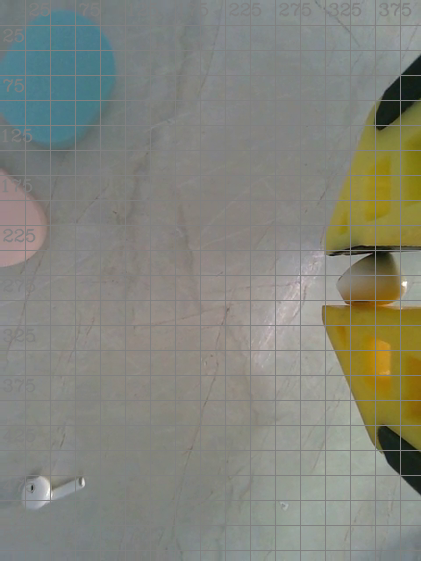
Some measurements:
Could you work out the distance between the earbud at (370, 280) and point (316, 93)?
Going straight from the earbud at (370, 280) to point (316, 93) covers 17.0 centimetres.
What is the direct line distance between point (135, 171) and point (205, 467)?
A string stretched from point (135, 171) to point (205, 467) would measure 19.5 centimetres.
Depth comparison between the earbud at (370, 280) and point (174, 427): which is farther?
Of the pair the earbud at (370, 280) and point (174, 427), the one farther out is point (174, 427).
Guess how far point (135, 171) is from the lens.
The camera is separated from point (135, 171) by 19.0 centimetres.
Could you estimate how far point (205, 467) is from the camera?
The z-distance from the camera to point (205, 467) is 23.2 centimetres.
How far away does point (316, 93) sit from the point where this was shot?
From where the picture was taken, point (316, 93) is about 20.9 centimetres away.
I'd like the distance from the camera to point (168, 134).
The photo places point (168, 134) at a depth of 19.1 centimetres.
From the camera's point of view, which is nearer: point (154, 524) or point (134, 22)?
Of point (134, 22) and point (154, 524), the one nearer the lens is point (134, 22).
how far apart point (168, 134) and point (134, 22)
Straight-line distance, point (168, 134) to point (134, 22): 5.7 centimetres.
